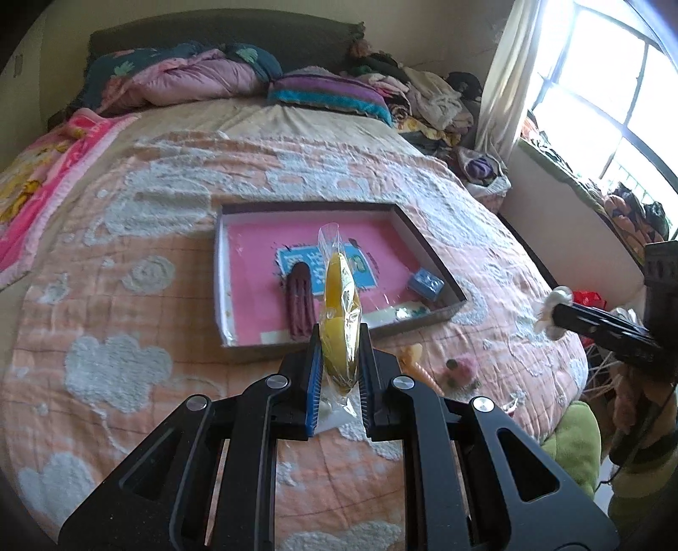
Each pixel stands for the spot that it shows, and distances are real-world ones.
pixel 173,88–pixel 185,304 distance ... 1104 millimeters.
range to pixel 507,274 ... 463 millimeters.
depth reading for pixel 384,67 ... 1394 millimeters.
